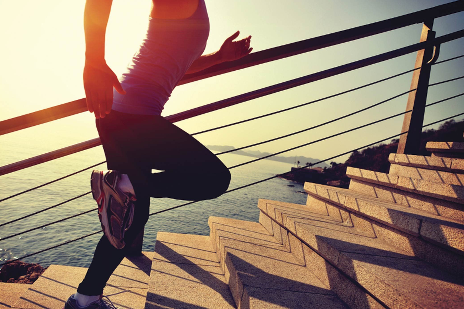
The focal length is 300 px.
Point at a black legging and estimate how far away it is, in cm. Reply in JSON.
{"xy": [138, 163], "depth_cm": 97.4}
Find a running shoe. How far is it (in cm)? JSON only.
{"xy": [112, 206], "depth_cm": 96.2}
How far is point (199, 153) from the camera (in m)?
0.984
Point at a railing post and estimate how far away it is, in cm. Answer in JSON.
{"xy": [418, 95], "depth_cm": 185.0}
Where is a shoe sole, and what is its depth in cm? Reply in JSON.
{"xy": [103, 208], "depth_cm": 97.0}
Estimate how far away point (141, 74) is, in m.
1.001
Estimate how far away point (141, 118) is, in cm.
97.5
